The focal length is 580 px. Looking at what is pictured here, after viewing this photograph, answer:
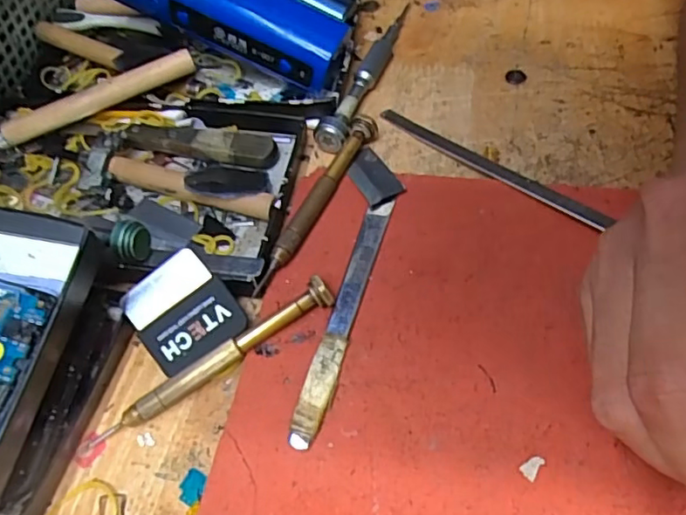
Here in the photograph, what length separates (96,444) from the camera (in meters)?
0.22

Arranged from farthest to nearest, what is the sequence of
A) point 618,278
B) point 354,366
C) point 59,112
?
point 59,112 → point 354,366 → point 618,278

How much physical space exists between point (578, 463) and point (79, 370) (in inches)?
7.13

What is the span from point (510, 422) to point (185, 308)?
13.1 cm

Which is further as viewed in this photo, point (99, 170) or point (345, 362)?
point (99, 170)

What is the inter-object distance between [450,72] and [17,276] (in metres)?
0.23

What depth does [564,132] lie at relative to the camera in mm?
287

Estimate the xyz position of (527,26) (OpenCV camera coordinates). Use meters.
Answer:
(0.106, -0.132, 0.333)

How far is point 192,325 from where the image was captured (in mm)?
232

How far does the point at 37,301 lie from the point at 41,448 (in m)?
0.05

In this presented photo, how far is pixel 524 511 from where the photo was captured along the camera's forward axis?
0.19 metres

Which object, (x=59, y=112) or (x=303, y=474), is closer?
(x=303, y=474)

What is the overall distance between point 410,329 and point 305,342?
0.137 ft

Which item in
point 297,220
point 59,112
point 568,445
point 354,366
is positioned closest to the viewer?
point 568,445

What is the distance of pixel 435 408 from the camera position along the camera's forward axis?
0.21 meters

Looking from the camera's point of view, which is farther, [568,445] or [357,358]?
[357,358]

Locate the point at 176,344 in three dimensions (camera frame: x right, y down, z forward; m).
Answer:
(-0.066, 0.034, 0.231)

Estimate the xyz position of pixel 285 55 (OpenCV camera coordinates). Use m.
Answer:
(-0.029, -0.101, 0.291)

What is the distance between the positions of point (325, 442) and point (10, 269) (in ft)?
0.44

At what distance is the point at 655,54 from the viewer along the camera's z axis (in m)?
0.31

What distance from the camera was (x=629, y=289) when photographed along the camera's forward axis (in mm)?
160

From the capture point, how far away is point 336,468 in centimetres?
20.3

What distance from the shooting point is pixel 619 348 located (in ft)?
0.52
